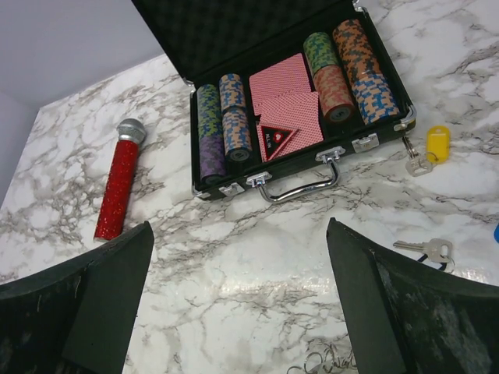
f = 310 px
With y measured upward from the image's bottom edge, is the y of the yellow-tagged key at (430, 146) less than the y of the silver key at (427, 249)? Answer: No.
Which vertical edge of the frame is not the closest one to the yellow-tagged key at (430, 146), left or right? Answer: Left.
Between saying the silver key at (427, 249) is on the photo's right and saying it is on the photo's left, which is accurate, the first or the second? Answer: The first.
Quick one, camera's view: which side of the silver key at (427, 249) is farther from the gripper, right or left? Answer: Right.
